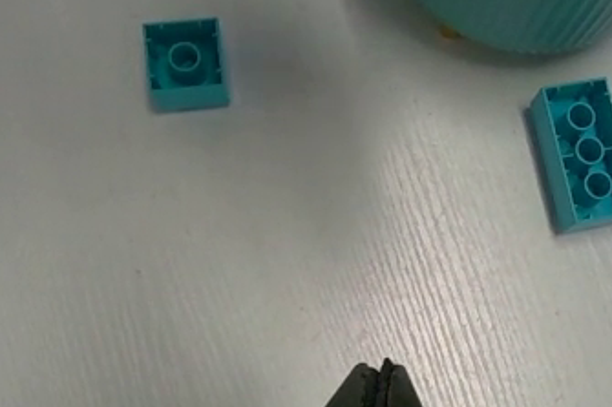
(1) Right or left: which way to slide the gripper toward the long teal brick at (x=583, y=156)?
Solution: Right
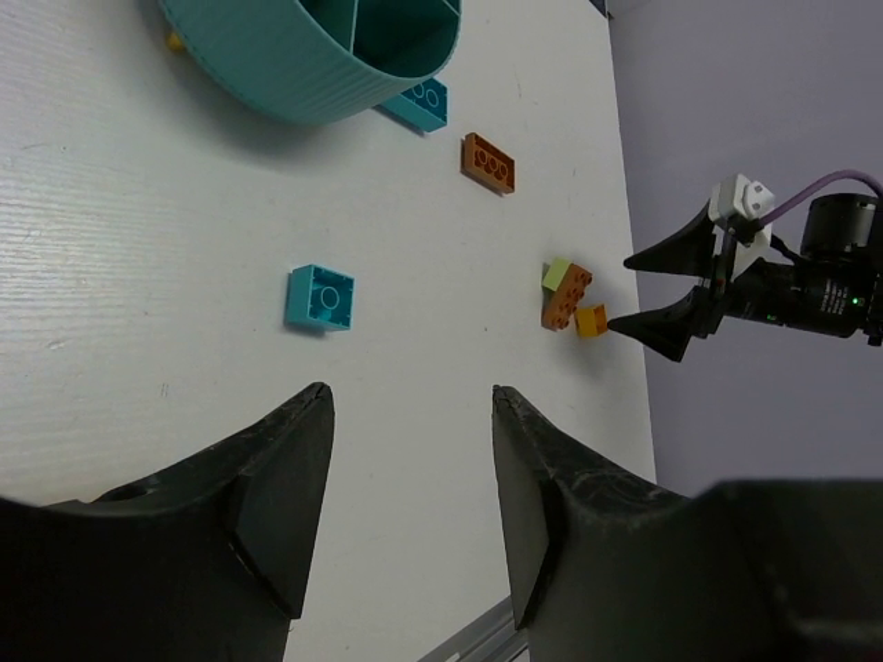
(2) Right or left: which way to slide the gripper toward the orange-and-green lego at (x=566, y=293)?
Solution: Right
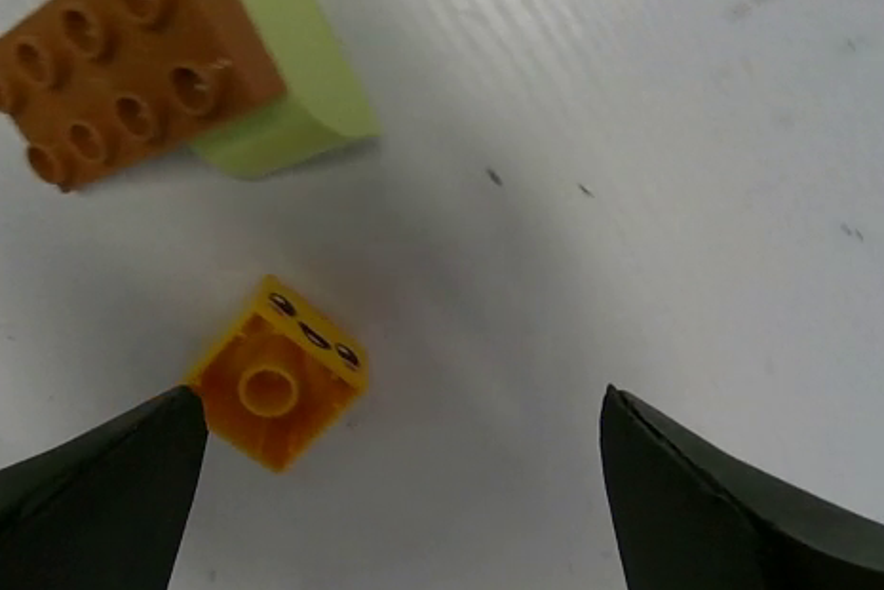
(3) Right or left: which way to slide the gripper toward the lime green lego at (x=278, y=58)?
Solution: Left
